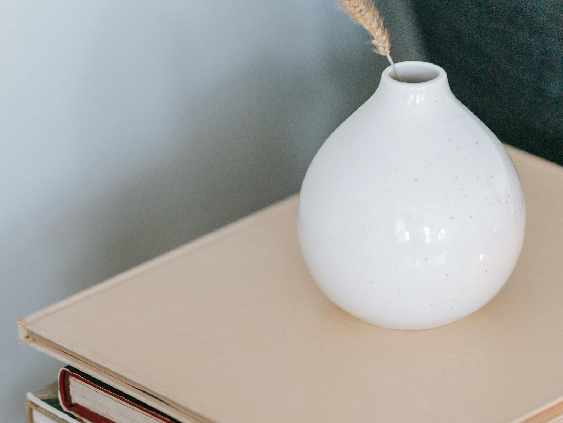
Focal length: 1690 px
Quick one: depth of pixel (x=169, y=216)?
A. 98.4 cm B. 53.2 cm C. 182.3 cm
A
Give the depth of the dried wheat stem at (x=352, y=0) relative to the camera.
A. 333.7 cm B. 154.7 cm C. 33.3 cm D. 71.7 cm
D
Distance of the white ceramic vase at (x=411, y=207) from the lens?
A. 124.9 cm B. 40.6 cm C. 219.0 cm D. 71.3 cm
D
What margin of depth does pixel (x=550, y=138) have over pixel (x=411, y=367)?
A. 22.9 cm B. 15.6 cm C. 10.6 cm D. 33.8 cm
B
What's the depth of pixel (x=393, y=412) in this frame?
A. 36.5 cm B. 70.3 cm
B
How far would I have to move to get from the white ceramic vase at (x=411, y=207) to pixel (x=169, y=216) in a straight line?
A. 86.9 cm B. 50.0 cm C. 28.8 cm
C
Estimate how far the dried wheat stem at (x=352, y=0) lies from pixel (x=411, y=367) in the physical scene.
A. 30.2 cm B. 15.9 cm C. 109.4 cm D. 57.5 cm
B
